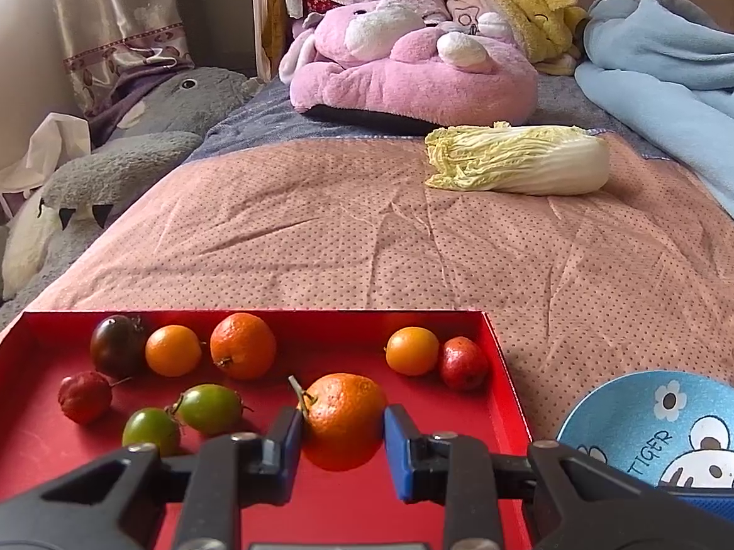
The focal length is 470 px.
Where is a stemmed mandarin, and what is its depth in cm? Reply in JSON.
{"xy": [343, 422], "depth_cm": 14.9}
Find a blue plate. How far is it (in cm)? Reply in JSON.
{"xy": [647, 413], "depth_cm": 24.9}
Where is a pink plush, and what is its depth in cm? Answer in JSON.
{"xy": [414, 73], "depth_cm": 54.6}
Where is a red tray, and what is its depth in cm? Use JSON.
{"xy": [18, 451], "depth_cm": 22.9}
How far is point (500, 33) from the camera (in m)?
0.624
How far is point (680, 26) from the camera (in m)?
0.523
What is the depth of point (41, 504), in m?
0.062
